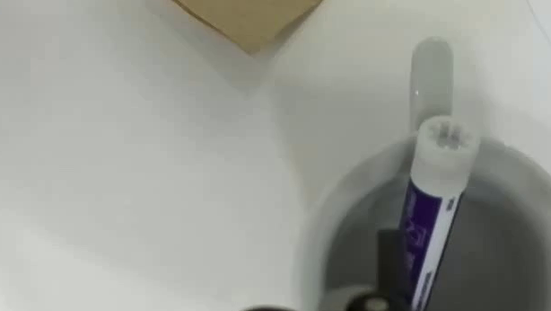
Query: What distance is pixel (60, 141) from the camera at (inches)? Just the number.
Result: 12.6
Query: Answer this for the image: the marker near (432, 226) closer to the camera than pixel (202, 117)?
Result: Yes
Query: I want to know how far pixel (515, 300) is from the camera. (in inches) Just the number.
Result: 9.4
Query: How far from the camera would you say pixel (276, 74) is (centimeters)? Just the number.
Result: 31.3
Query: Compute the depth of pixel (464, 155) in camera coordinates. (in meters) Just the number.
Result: 0.182
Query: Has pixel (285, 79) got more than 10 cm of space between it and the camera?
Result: Yes
